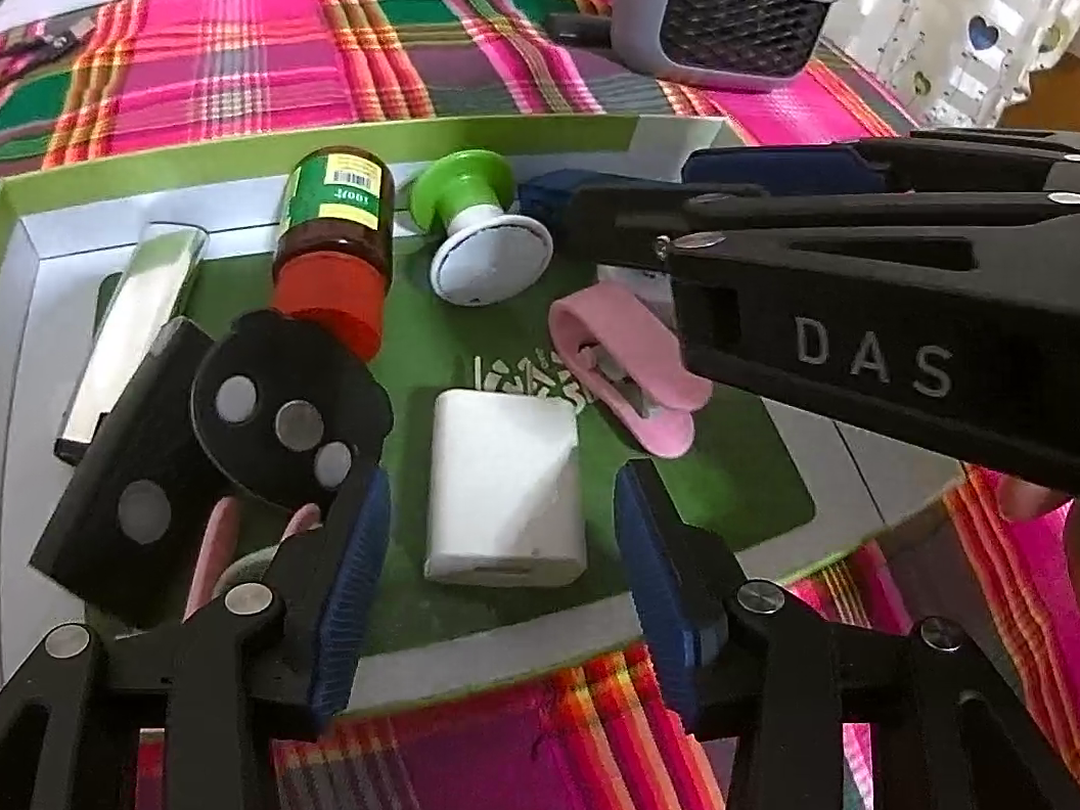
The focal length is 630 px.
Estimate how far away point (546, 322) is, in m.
0.179
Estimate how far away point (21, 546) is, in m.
0.112
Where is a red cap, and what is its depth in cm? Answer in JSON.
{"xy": [335, 290], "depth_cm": 13.9}
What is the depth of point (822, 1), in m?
0.248
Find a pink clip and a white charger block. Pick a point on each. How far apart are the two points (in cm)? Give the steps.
Pink clip: at (609, 336), depth ≈ 15.1 cm
White charger block: at (506, 512), depth ≈ 12.2 cm
Gap across the image ≈ 4.3 cm
Depth gap = 15.1 - 12.2 = 2.9 cm
Straight-line distance = √(gap across the image² + depth gap²) = √(4.3² + 2.9²) = 5.2 cm
